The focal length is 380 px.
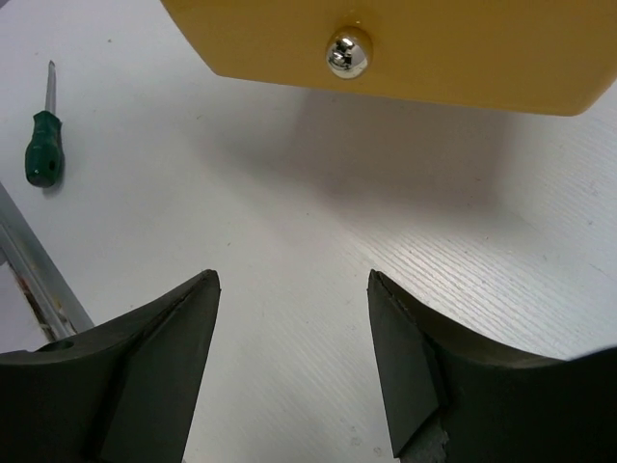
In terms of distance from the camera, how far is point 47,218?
39.0 cm

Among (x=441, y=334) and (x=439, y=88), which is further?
(x=439, y=88)

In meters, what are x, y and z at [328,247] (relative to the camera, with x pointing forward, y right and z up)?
(0.294, 0.015, -0.008)

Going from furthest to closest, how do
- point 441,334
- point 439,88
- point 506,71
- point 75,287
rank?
1. point 75,287
2. point 439,88
3. point 506,71
4. point 441,334

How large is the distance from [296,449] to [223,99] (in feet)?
1.04

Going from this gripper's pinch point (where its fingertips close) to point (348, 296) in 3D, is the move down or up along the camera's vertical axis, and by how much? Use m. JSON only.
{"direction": "down", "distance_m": 0.027}

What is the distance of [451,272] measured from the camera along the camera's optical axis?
263 mm

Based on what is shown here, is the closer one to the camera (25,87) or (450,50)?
(450,50)

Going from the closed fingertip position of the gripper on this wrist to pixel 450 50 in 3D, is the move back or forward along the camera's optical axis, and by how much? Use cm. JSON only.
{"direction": "forward", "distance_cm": 1.9}

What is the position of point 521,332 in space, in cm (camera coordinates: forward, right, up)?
(24.0, 13.6, -6.1)

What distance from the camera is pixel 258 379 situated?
0.28m

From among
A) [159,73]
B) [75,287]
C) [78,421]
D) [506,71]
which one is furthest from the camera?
[159,73]

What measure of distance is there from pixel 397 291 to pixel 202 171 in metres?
0.28

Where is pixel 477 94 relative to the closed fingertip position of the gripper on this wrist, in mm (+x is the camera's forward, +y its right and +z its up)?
(36, 90, 87)

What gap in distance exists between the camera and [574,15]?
5.38 inches

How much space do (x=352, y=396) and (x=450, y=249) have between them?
12.3 cm

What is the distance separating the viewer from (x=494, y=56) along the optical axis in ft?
0.54

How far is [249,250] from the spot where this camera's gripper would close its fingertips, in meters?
0.17

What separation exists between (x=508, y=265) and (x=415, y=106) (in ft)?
0.49

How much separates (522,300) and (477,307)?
0.03m

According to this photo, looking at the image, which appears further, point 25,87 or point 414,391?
point 25,87

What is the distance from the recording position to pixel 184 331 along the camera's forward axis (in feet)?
0.36

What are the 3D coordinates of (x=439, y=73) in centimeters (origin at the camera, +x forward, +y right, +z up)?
(18.2, 6.3, 8.0)

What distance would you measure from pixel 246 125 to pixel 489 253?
0.782 ft

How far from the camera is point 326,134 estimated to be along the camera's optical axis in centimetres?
32.9

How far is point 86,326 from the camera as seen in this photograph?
0.33 m

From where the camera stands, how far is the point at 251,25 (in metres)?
0.20
